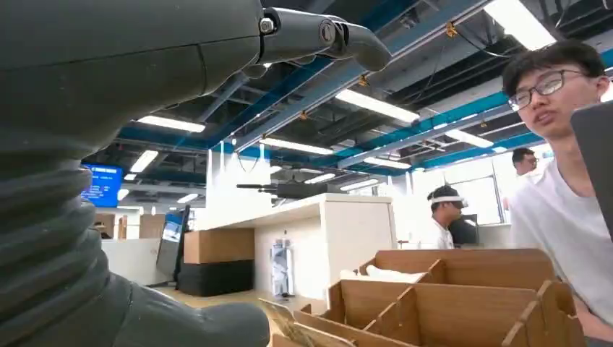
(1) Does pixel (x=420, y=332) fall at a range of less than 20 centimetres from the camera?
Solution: Nope.
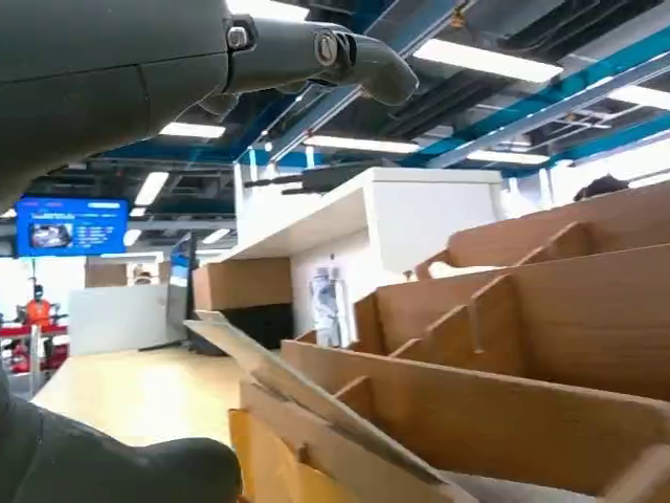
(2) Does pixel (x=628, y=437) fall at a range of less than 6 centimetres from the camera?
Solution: Nope.
